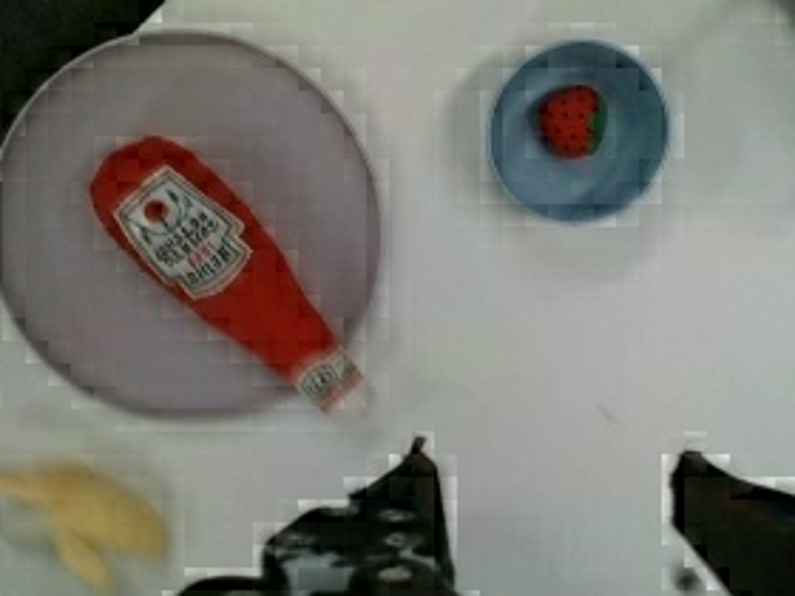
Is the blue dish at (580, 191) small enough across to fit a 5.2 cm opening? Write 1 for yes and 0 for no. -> 0
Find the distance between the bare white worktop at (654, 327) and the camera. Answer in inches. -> Somewhere near 22.3 in.
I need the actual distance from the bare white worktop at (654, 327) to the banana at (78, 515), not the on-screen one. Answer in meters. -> About 0.383 m apart.
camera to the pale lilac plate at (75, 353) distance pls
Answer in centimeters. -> Roughly 54.5 cm.
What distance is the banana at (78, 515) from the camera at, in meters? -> Somewhere near 0.546 m.
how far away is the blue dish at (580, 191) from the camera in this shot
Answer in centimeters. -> 54.4 cm from the camera.
